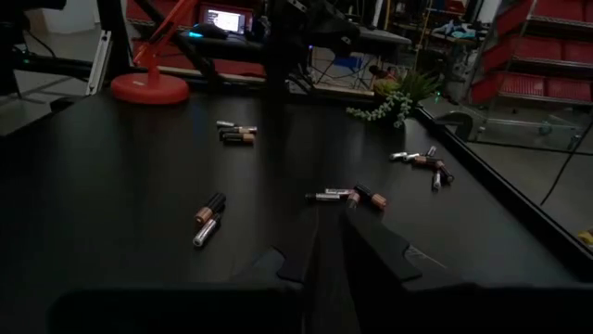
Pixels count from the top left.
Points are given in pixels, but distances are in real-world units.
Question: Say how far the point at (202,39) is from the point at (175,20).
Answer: 36.1 centimetres

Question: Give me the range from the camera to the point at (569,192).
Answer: 230.1 centimetres

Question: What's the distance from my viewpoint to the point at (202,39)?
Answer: 95.1 centimetres

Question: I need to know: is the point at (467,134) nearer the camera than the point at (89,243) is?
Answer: no

